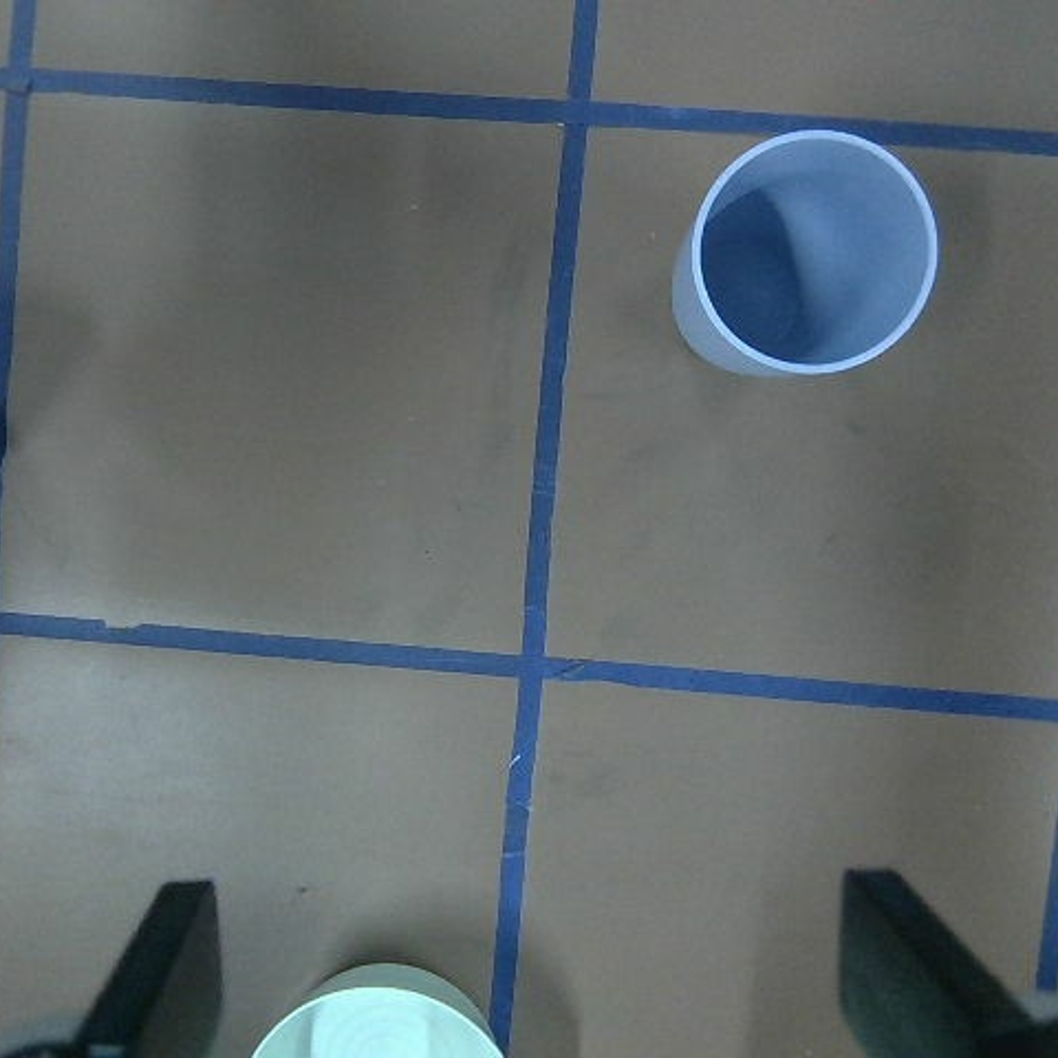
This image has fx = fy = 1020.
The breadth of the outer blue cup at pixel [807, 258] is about 8.1 centimeters.
